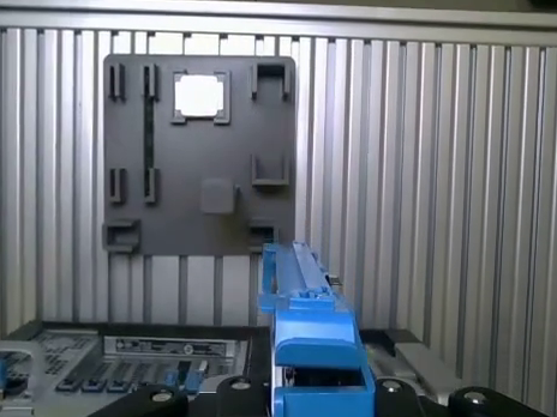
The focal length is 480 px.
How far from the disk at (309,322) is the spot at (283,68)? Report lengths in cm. 41.8
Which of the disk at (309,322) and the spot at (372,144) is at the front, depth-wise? disk at (309,322)
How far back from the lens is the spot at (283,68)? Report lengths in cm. 50.2
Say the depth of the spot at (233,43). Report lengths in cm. 52.1
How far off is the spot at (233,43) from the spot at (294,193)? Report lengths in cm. 17.8
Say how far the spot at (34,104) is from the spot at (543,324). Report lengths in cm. 62.0
